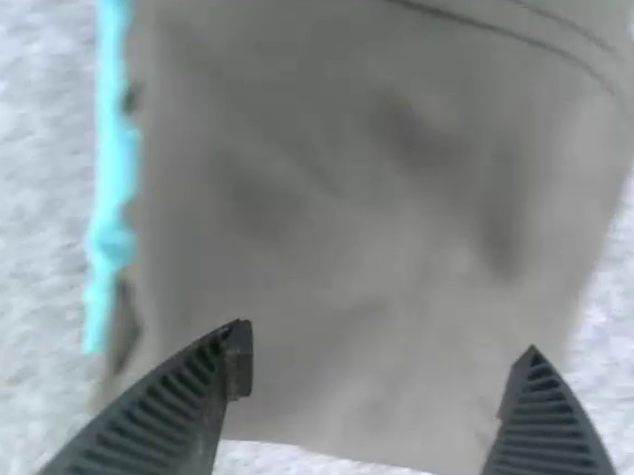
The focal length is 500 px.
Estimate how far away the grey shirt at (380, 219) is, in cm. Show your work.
Real size ≈ 17.3 cm
Edges: (135, 198), (603, 239)
Size in pixels = √((603 − 135)² + (239 − 198)²) = 470 px
Depth = focal length × real size ÷ size in pixels = 500 × 17.3 ÷ 470 = 18.4 cm
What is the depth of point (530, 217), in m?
0.186
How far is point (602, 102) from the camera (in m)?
0.176
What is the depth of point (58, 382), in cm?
19.8
